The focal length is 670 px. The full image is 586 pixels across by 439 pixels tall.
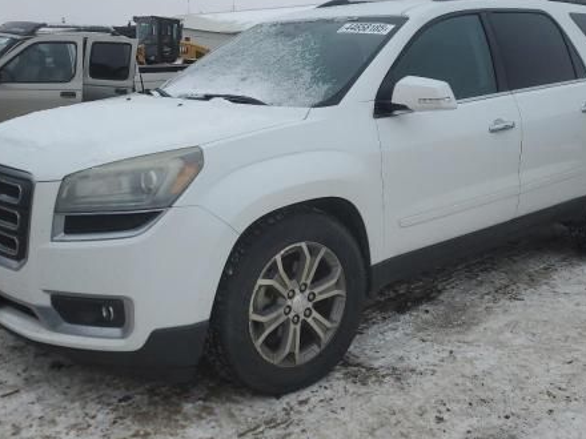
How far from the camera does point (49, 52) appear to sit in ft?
25.8

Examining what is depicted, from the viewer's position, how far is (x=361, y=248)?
3.12 metres

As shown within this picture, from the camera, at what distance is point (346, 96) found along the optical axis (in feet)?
9.92

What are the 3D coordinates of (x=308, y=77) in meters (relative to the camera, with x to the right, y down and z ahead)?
(0.07, -0.68, 3.21)

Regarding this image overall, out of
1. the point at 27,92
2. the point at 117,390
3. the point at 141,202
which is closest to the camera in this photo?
the point at 141,202

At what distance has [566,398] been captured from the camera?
2895 millimetres

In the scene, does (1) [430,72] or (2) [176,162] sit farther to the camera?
(1) [430,72]

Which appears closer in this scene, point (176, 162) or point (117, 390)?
point (176, 162)

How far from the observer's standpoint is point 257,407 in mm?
2836

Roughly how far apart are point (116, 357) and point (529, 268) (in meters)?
3.04

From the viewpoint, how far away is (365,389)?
9.75 feet

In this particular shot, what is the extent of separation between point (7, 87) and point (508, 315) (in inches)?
245

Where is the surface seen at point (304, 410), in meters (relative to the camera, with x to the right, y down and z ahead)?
(0.05, 0.79, 2.81)

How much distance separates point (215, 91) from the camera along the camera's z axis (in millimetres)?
3460

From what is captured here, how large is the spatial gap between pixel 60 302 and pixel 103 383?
61cm

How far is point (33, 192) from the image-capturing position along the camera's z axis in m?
2.55

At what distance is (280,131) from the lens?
109 inches

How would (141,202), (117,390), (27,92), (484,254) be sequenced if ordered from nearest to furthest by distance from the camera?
(141,202)
(117,390)
(484,254)
(27,92)

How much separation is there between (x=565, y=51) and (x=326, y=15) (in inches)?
62.9

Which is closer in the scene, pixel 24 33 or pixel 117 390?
pixel 117 390

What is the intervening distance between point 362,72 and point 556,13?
6.26 feet

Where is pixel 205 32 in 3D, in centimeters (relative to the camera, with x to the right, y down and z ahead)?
(-465, -997, 3558)

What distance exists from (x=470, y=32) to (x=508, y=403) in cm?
198
